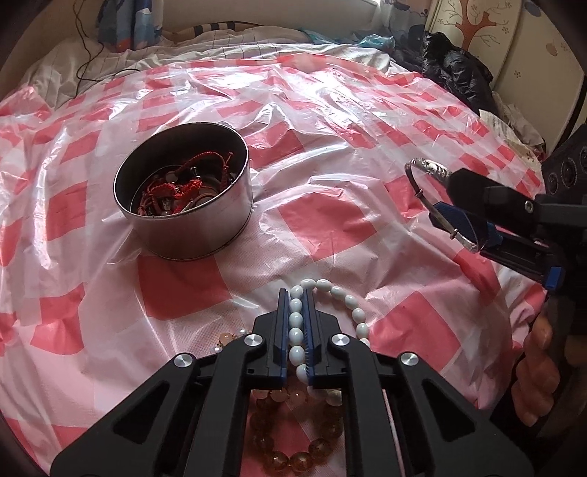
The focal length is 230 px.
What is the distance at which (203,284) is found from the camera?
12.7 centimetres

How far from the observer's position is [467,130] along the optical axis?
432 mm

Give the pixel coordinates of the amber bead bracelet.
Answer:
[293,440]

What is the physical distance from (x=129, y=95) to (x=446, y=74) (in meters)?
1.019

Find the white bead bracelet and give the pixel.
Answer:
(332, 293)

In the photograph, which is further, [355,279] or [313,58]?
[313,58]

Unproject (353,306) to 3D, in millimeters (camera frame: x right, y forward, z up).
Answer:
(36, 126, -40)

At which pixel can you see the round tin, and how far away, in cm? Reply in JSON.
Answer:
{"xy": [186, 194], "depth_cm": 11.9}

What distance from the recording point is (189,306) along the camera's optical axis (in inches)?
4.59

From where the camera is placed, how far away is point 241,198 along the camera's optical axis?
0.137 m

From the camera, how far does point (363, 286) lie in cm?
13.6

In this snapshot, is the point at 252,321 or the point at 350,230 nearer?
the point at 252,321

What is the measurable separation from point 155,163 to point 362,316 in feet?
0.614

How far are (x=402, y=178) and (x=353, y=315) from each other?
17.4 centimetres

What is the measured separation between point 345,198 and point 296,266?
0.072m

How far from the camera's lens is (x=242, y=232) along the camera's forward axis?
15.5 cm

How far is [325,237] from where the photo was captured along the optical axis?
6.19 inches

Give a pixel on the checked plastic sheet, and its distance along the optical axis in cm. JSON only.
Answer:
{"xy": [330, 139], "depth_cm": 21.6}

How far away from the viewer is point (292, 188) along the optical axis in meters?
0.184

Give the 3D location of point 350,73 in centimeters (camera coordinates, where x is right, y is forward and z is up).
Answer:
(16.7, 50.1, 46.8)

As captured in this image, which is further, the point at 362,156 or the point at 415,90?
the point at 415,90
